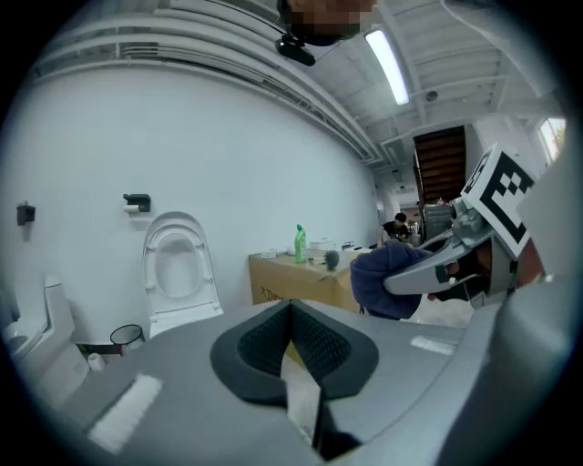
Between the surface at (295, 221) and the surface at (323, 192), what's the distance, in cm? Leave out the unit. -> 81
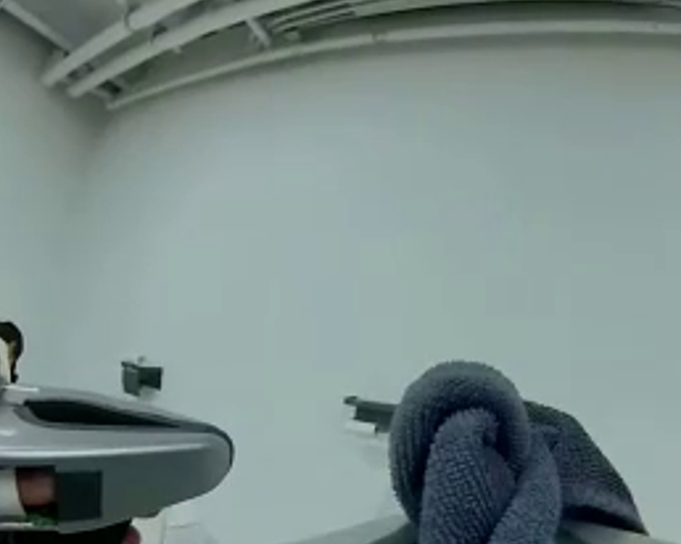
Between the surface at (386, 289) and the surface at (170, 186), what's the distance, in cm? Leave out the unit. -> 128
